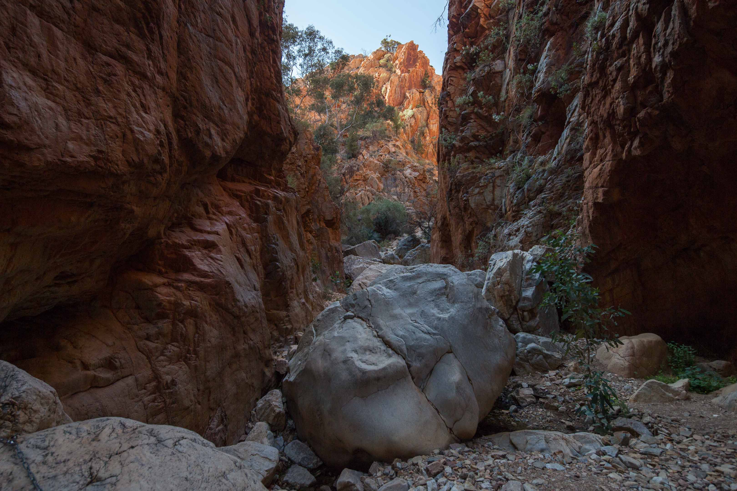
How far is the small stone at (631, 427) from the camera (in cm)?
343.6
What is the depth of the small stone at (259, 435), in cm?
384.2
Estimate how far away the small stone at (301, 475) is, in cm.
335.4
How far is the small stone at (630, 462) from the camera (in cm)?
282.2
